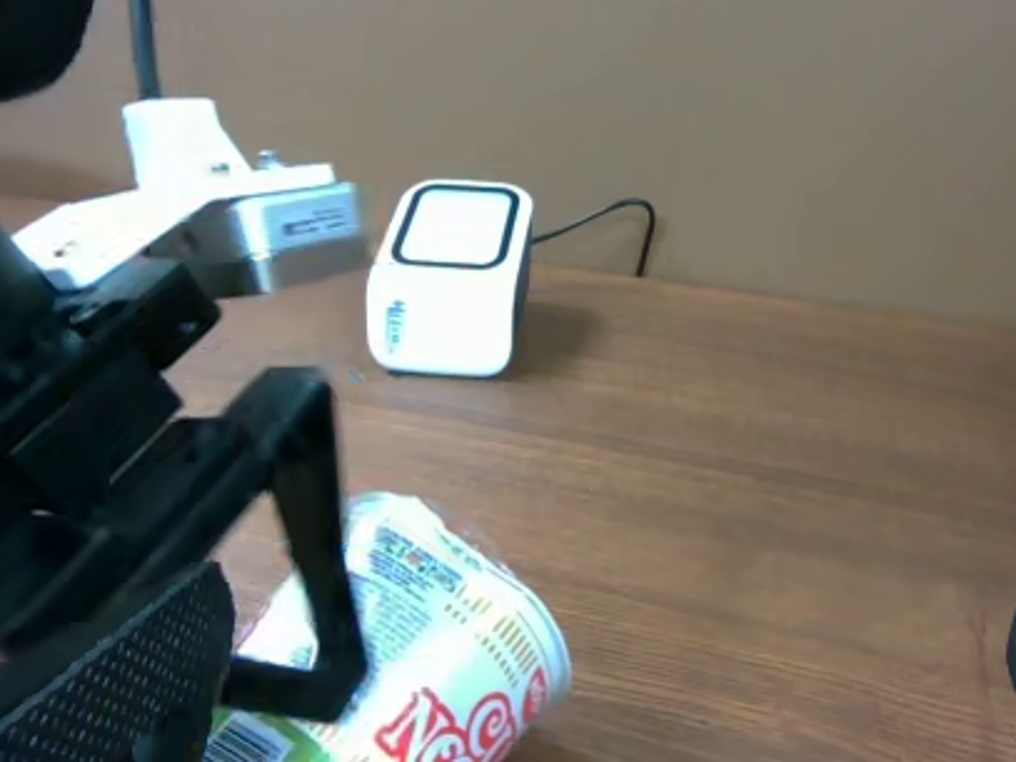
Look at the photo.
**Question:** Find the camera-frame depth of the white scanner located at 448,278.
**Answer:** About 48.5 cm.

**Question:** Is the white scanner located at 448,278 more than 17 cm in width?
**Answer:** No.

